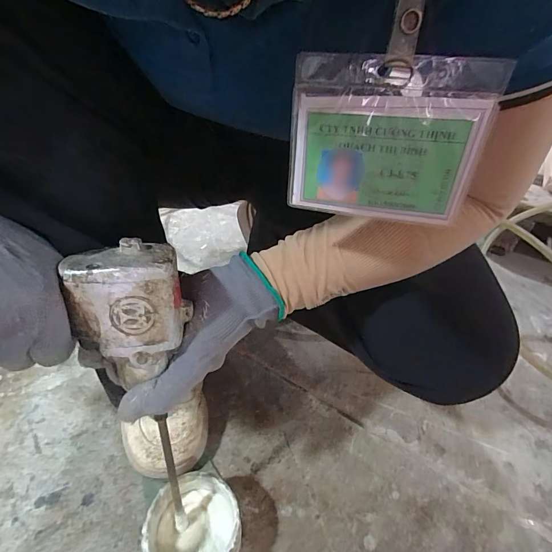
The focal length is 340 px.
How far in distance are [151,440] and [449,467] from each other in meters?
0.334

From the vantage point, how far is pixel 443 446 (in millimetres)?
404

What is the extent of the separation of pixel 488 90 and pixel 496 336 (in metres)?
0.220

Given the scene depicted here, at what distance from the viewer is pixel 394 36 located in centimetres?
15.4

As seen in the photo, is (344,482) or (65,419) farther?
(65,419)

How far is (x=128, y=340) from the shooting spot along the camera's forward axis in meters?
0.214

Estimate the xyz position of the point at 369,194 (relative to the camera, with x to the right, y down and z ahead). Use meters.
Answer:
(0.055, -0.048, 0.199)

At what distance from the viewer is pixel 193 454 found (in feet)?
1.202

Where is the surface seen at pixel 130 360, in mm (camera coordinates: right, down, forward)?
(-95, 55, 221)

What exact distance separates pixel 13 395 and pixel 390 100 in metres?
0.538

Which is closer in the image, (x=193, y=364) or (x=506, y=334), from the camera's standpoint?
(x=193, y=364)

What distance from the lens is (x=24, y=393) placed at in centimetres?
44.0

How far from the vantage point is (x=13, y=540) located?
0.324 m

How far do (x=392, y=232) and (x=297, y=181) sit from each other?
0.295ft

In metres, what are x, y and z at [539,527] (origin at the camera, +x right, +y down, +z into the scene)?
(0.270, 0.258, 0.348)

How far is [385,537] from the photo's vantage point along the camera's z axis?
0.335m

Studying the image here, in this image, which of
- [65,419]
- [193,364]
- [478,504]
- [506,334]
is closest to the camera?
[193,364]

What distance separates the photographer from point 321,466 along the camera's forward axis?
0.385m

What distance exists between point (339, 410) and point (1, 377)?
454mm

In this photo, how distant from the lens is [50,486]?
36.0 cm

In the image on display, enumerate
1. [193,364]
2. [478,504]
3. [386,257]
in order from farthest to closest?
[478,504] > [386,257] > [193,364]

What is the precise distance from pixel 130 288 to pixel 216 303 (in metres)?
0.062

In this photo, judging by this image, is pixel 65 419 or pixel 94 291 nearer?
pixel 94 291
